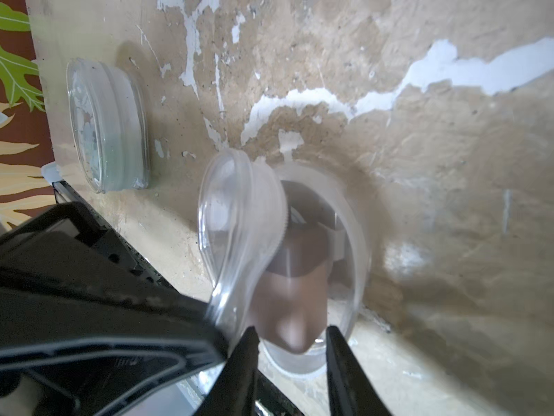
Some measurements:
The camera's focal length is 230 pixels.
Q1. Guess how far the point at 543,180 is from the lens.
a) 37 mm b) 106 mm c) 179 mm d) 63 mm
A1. d) 63 mm

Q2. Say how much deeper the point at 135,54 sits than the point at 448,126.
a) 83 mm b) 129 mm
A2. b) 129 mm

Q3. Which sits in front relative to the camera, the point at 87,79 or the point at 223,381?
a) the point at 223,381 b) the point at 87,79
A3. a) the point at 223,381

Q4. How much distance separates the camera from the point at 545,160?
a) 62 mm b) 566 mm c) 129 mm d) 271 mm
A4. a) 62 mm

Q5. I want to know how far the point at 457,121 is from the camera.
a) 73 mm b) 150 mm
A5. a) 73 mm

